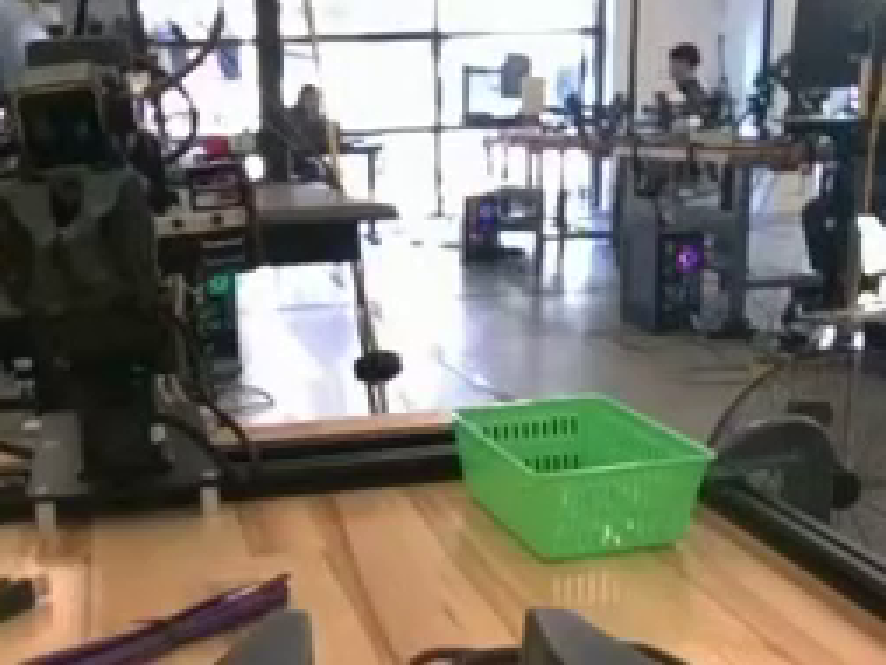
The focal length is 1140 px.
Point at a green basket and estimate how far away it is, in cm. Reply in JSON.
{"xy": [586, 477], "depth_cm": 63.3}
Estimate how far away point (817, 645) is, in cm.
54.2
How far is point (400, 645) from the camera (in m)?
0.56
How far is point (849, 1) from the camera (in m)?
4.12
